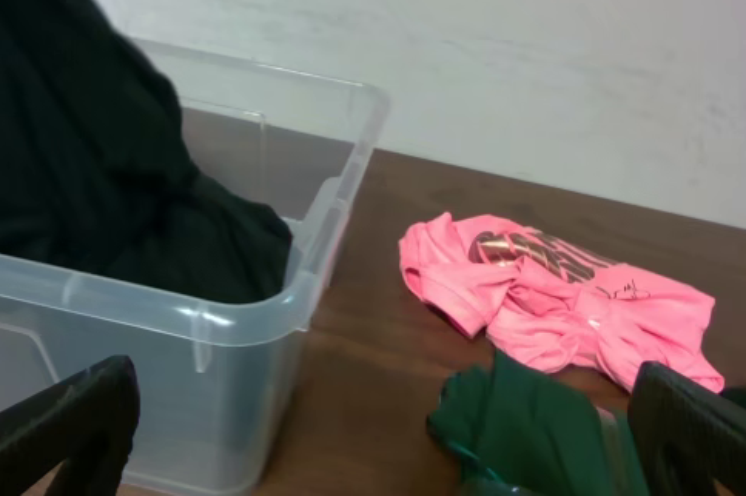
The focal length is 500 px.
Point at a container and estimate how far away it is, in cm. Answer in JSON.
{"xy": [8, 321], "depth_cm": 18.4}
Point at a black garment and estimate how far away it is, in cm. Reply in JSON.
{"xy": [67, 211], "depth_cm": 26.1}
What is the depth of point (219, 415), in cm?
19.8
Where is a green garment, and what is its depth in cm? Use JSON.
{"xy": [535, 441], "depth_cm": 23.3}
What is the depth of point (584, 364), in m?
0.342
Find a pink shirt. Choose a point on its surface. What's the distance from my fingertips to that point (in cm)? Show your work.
Where the fingertips would meet: at (381, 400), depth ≈ 9.5 cm
Pink shirt: at (566, 305), depth ≈ 34.2 cm
Ahead = object depth − fingertip depth = 34.2 − 9.5 = 24.7 cm
Right of the fingertips ≈ 12.6 cm
Down from the fingertips ≈ 2.6 cm
Distance = √(ahead² + right² + down²) = √(24.7² + 12.6² + 2.6²) = 27.8 cm
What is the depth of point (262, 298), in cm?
26.8
